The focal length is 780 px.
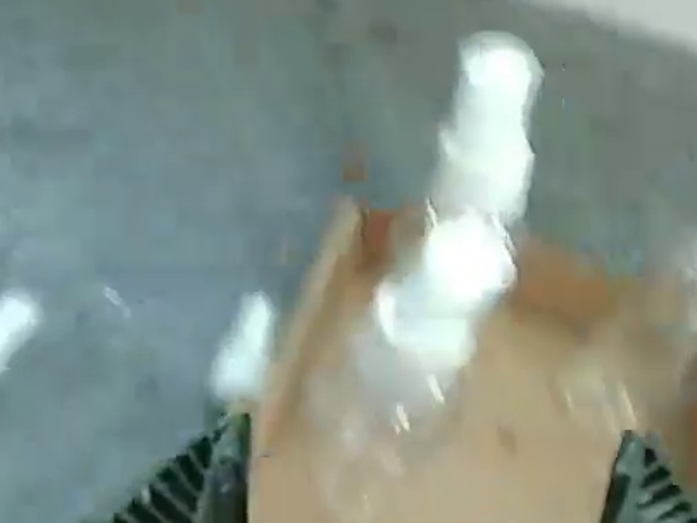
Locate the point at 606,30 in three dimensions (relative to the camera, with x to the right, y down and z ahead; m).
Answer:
(0.129, -0.115, 0.397)

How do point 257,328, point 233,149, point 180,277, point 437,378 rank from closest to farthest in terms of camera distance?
point 437,378 → point 257,328 → point 180,277 → point 233,149

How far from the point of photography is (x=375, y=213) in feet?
0.948

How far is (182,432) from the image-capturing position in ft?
0.926

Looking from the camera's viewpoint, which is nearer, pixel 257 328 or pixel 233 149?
pixel 257 328

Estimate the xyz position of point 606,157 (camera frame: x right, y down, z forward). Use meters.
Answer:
(0.116, -0.046, 0.355)

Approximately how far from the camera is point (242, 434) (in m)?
0.117

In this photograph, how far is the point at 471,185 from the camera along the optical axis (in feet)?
0.656

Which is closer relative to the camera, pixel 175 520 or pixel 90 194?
pixel 175 520

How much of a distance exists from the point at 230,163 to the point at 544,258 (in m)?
0.144

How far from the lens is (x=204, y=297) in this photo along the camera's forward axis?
311 millimetres

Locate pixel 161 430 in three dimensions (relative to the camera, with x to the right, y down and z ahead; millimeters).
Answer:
(-69, 62, 282)

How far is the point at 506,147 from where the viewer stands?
0.192 metres

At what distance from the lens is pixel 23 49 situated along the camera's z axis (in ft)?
1.235

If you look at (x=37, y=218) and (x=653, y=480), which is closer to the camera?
(x=653, y=480)

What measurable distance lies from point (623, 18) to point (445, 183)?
0.793 feet

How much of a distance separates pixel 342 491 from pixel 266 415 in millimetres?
48

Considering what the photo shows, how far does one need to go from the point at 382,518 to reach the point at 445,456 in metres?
0.033

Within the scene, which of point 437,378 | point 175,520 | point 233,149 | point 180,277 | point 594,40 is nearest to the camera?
point 175,520

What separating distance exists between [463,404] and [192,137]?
0.557 ft

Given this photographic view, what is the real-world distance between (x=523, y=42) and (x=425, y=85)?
5.8cm

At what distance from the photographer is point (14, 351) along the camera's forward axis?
29.5 cm

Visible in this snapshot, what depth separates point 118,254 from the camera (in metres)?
0.319
